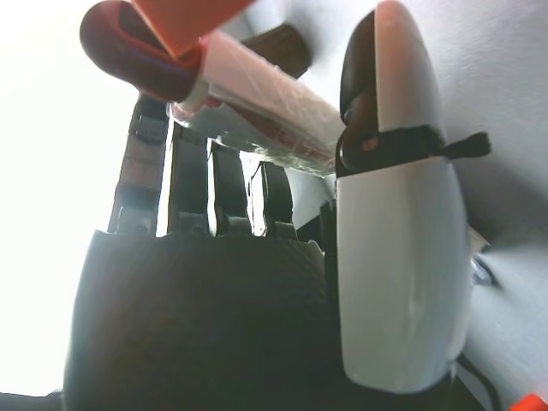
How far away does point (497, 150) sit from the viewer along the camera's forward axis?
148 mm

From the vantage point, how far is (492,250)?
195mm
